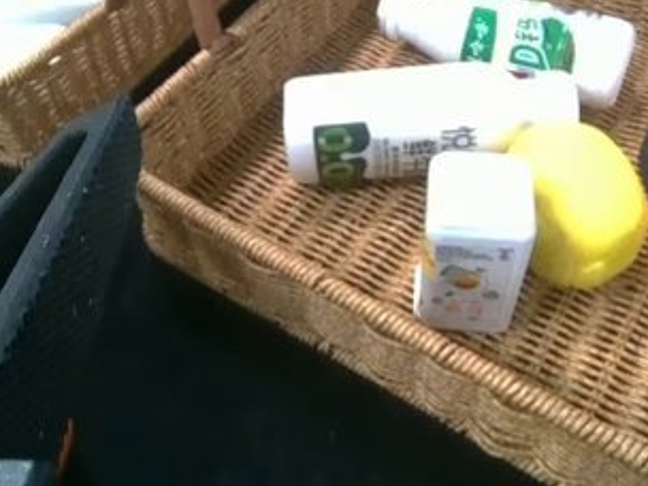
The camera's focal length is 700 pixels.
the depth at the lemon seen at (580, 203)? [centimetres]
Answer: Maybe 29.7cm.
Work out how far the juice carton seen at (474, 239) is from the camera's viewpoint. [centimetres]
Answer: 26.6cm or so.
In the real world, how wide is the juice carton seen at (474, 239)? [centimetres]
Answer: Approximately 4.1cm.
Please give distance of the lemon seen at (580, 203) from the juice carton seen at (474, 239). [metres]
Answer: Looks like 0.062m.
